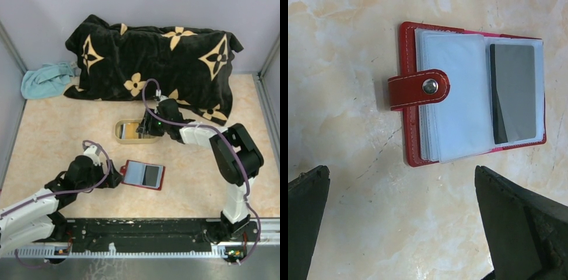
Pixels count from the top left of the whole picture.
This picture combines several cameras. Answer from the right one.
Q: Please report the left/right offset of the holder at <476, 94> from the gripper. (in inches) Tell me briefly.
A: 2.4 inches right, approximately.
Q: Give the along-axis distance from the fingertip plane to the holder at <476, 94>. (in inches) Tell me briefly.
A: Around 3.2 inches to go.
